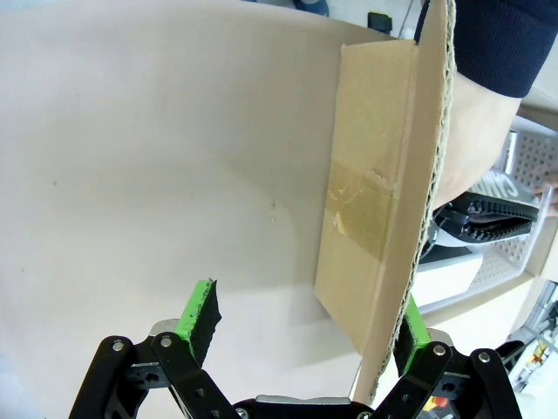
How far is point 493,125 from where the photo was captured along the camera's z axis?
0.568 feet

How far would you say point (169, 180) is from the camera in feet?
0.803

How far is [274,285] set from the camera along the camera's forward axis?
1.055 feet

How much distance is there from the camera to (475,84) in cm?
16.0

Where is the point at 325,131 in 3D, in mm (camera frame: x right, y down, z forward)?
(41, -74, 274)

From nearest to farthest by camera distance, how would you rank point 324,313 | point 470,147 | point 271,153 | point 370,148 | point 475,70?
1. point 475,70
2. point 470,147
3. point 370,148
4. point 271,153
5. point 324,313

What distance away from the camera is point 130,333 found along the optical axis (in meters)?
0.285

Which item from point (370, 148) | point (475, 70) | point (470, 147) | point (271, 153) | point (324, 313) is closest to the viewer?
point (475, 70)

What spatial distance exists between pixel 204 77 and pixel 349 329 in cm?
24.2

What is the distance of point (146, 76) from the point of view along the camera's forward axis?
208 mm

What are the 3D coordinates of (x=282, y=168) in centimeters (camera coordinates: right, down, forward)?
(0.2, -3.9, 27.5)

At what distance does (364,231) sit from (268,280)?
126mm

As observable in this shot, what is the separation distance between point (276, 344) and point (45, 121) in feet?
1.095

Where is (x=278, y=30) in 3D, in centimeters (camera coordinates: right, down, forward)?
(-0.1, -14.7, 22.6)

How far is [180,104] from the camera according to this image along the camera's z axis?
22.5cm

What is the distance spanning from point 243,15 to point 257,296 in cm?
26.3

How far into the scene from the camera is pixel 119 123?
0.214 metres

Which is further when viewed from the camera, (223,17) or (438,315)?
(438,315)

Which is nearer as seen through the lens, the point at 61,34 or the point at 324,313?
the point at 61,34

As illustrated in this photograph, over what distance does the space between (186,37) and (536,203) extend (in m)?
0.390

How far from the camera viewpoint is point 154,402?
13.12 inches

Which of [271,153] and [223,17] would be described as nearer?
[223,17]

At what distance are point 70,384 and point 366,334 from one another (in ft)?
1.133
